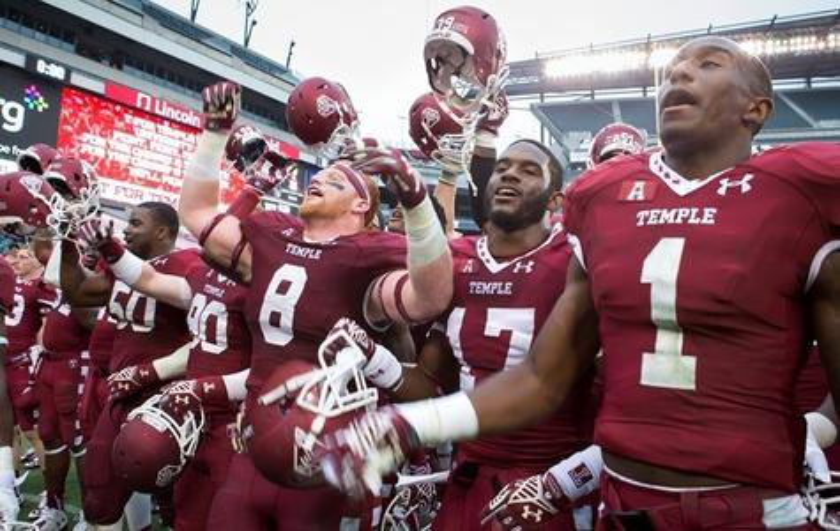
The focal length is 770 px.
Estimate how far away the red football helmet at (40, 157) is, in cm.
533.2
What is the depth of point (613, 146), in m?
4.39
